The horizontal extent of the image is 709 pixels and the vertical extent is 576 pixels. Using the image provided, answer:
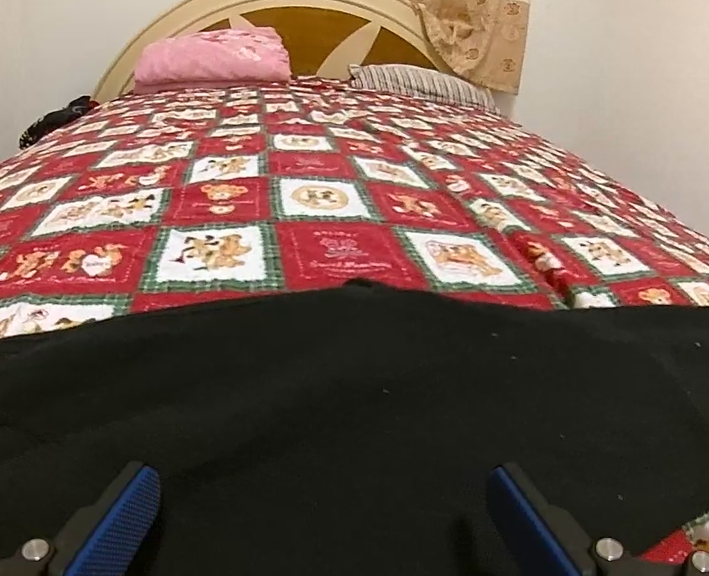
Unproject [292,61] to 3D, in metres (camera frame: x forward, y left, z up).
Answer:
(1.565, 0.252, 1.045)

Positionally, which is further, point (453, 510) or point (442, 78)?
point (442, 78)

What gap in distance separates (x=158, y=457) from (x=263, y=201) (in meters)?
0.265

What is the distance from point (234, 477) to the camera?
0.116 meters

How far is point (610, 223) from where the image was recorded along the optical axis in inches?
17.72

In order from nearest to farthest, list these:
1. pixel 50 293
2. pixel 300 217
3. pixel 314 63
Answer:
pixel 50 293
pixel 300 217
pixel 314 63

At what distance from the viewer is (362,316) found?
0.610ft

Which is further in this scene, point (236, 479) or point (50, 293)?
point (50, 293)

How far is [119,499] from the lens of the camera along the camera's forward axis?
0.077 metres

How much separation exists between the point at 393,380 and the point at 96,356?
127 mm

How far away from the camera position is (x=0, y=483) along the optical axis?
3.32 inches

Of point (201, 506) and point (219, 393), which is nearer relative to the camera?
point (201, 506)

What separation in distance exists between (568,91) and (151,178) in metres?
2.340

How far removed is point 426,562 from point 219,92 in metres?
1.338

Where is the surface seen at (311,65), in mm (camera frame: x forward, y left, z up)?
(1591, 169, 1035)

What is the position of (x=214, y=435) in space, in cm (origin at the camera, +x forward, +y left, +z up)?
(12.5, 4.9, -5.1)

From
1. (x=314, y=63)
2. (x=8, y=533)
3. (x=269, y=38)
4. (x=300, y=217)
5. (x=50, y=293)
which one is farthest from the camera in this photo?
(x=314, y=63)

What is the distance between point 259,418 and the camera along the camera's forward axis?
134mm

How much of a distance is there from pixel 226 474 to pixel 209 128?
630mm

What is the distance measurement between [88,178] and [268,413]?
42.8 cm

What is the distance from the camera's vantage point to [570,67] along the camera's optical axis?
1766 millimetres

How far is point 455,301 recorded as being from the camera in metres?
0.207

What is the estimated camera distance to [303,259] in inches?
10.48
